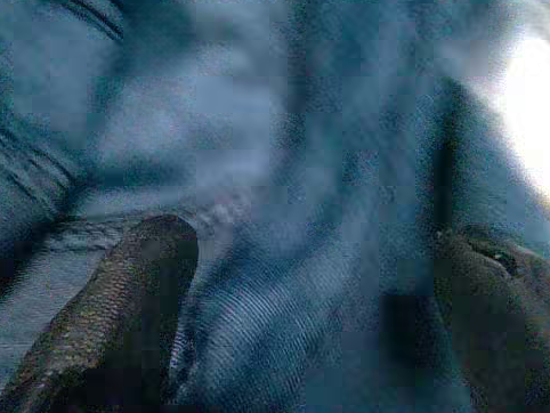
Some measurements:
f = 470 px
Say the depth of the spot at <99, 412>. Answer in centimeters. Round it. About 6cm from the camera.
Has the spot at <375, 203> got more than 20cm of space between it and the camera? No
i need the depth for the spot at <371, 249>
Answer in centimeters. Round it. Close to 11cm.
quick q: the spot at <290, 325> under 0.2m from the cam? Yes
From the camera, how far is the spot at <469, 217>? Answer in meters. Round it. 0.11m or so.
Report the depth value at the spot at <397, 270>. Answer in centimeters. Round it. It's roughly 11cm from the lens.
